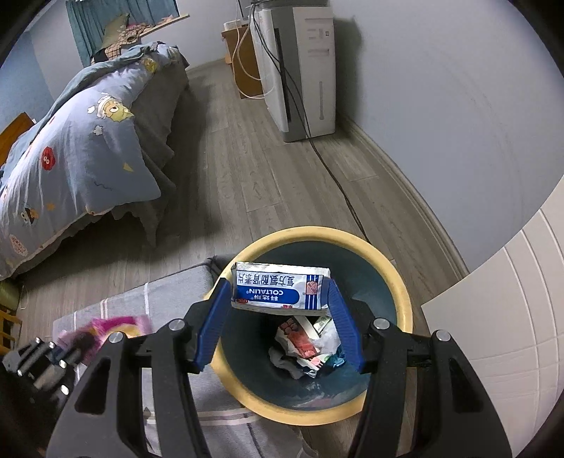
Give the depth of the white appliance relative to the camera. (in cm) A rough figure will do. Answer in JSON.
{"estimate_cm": 60}
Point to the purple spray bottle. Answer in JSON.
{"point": null}
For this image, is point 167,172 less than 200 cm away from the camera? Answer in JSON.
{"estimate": true}
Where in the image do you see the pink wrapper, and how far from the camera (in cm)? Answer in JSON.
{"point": [116, 326], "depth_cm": 28}
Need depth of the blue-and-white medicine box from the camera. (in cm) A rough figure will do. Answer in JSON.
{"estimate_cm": 12}
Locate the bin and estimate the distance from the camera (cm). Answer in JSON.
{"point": [391, 271], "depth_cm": 25}
